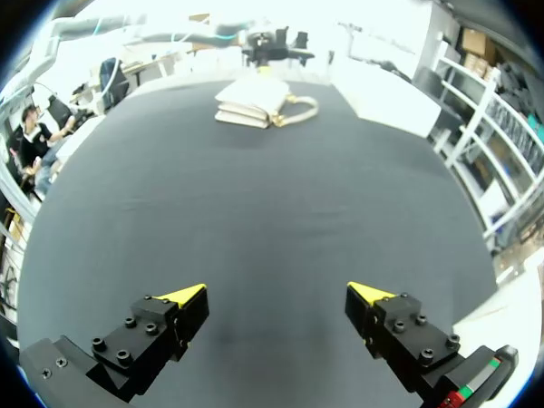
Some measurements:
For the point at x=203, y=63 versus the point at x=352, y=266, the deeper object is the point at x=203, y=63.
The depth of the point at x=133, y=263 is 21 centimeters.
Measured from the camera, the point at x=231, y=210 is 27 centimeters away.
